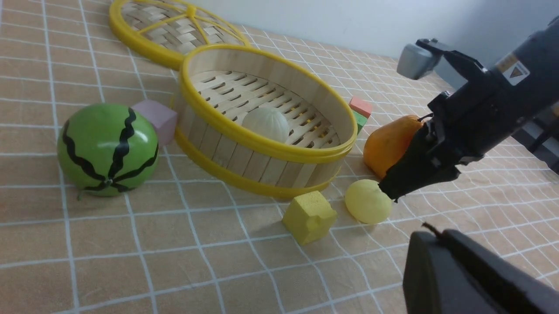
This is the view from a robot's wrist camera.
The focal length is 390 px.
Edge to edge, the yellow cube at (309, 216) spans 1.9 inches.
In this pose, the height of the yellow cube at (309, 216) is 1.4 inches.
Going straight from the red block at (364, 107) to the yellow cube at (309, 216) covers 12.6 inches.
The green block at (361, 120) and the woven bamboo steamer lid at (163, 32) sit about 12.5 inches from each other.
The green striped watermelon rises 2.8 inches from the tabletop.
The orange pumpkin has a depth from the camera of 20.2 inches.
